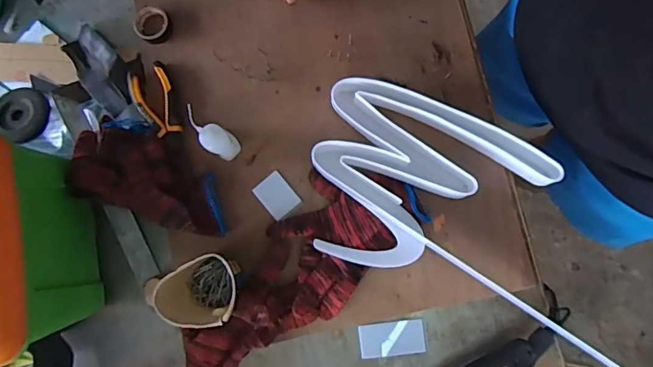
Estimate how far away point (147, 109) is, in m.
0.59
